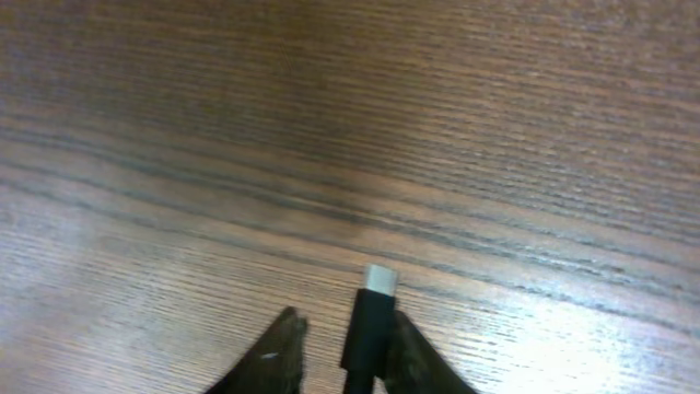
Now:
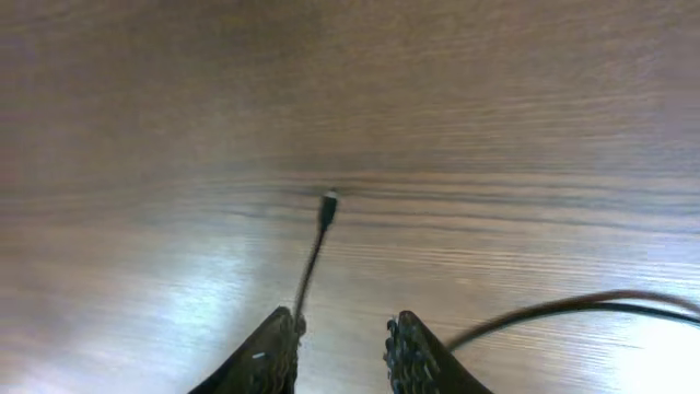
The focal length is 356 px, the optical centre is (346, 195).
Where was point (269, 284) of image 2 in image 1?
[51, 321]
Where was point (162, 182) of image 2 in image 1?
out of view
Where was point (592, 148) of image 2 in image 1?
[673, 190]
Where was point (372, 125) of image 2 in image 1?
[295, 63]
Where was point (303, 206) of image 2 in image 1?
[134, 193]
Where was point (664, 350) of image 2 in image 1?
out of view
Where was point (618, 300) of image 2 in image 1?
out of view
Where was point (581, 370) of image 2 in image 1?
out of view
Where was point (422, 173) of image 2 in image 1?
[372, 176]
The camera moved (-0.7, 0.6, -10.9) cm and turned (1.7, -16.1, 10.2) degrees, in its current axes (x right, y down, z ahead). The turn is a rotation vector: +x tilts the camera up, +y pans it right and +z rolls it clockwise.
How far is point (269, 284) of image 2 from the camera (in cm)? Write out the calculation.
Match in image 1: (51, 321)
Lens distortion: small
Without the rotation = (51, 321) rotated by (-1.7, 16.1, -10.2) degrees = (211, 348)
Shift in y = 348 - 284 = 64 px
Pixels from centre = 348 - 195 = 153 px
Depth = (focal length × move down - pixels from centre × move ahead) / shift = (356 × 0.6 - 153 × (-10.9)) / 64 = (213.6 - (-1667.7)) / 64 = 1881.3 / 64 = 29.4 cm
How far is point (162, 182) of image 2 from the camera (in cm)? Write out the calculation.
Match in image 1: out of view, so can't triangulate
Depth by eye ≈ 30.5 cm
